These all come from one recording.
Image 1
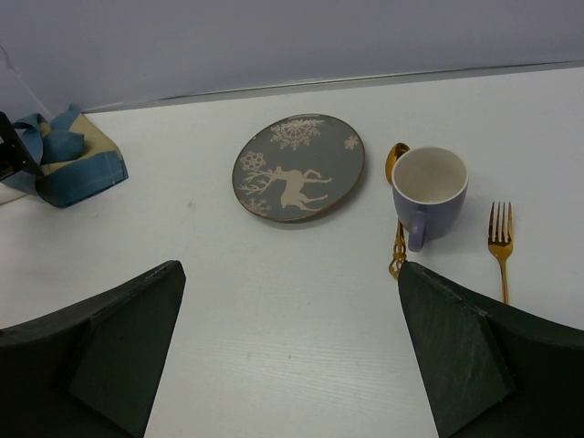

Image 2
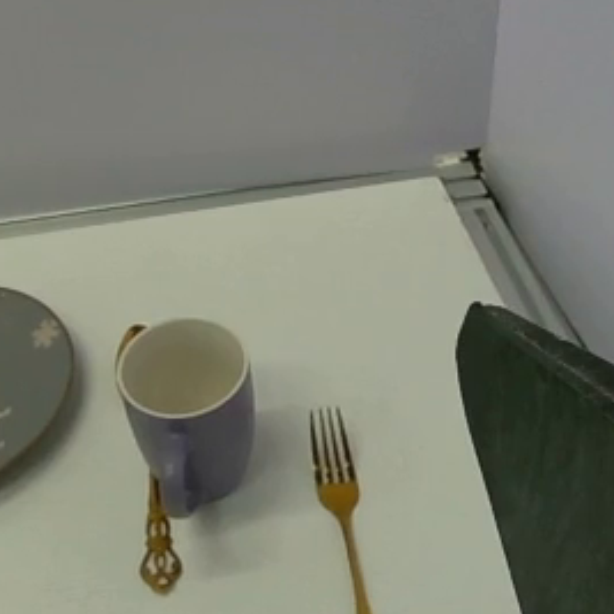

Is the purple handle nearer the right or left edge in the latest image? left
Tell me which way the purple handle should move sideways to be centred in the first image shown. left
